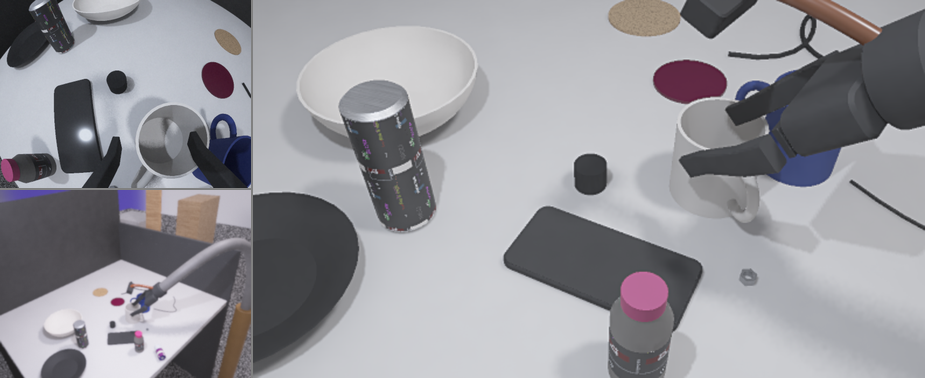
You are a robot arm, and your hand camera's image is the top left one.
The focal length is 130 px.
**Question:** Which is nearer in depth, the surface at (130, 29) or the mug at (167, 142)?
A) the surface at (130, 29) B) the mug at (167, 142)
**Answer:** B

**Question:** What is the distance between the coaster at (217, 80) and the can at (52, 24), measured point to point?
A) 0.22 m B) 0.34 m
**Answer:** B

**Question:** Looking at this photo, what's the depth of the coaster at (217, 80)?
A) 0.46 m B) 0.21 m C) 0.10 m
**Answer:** B

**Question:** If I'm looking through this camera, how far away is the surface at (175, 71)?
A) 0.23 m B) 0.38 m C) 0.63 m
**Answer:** A

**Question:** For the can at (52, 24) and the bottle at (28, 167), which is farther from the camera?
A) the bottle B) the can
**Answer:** B

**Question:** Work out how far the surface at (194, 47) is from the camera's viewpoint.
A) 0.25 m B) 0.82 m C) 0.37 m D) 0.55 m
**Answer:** A

